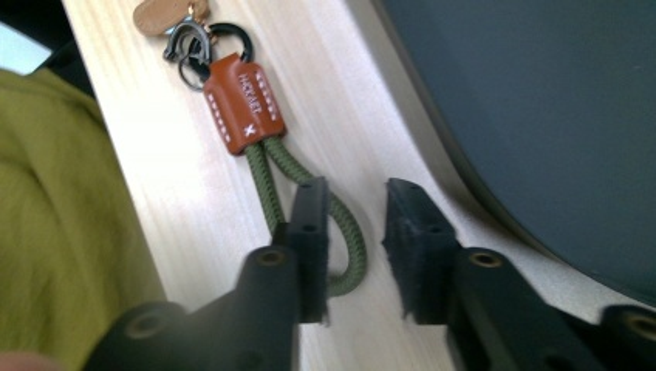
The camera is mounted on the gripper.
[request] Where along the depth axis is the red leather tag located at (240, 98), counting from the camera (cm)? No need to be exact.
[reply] I'd say 13cm.
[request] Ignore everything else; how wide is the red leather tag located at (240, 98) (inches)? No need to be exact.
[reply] Looks like 1in.
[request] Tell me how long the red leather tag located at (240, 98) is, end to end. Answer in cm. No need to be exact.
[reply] 4cm, roughly.
